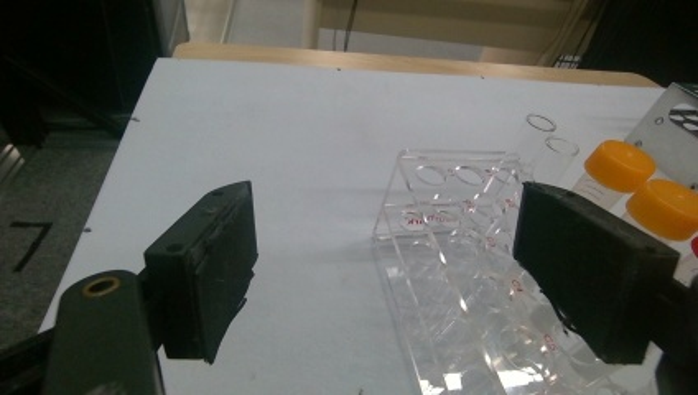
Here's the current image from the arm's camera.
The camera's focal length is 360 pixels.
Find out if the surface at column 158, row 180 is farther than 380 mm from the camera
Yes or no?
No.
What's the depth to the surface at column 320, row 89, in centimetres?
Approximately 38.9 cm.
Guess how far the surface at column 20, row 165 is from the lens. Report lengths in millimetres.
About 1145 mm.
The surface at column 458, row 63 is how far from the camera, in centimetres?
Its depth is about 56.5 cm.
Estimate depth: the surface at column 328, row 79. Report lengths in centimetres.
About 40.9 cm.
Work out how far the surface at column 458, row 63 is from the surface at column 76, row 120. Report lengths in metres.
I get 1.372 m.
